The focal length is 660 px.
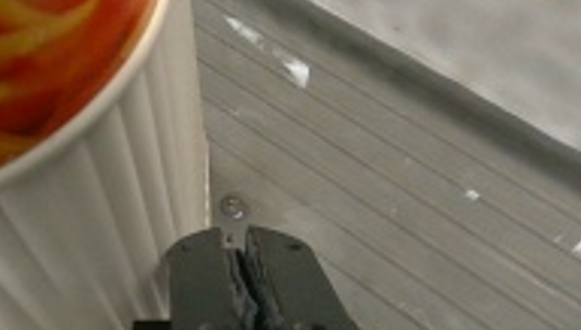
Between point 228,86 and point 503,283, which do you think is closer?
point 503,283

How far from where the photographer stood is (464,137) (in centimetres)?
20.0

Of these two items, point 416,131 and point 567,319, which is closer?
point 567,319

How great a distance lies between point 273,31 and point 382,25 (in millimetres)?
33

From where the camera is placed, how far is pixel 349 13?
8.55 inches

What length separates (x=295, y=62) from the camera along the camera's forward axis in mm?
211

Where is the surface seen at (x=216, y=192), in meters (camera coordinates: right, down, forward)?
(-0.021, 0.008, 0.185)

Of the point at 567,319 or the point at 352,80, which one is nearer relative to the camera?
the point at 567,319

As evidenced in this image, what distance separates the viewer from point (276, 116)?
0.657ft

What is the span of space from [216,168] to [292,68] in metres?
0.042

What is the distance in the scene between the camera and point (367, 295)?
173 mm

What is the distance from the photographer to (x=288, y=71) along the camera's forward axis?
209mm

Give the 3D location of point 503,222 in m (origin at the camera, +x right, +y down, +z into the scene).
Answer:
(0.056, 0.016, 0.187)

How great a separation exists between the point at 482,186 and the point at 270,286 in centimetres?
11.7

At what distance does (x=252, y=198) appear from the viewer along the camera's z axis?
0.185 meters

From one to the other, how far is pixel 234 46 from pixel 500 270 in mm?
102

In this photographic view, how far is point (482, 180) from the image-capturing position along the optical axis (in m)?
0.194
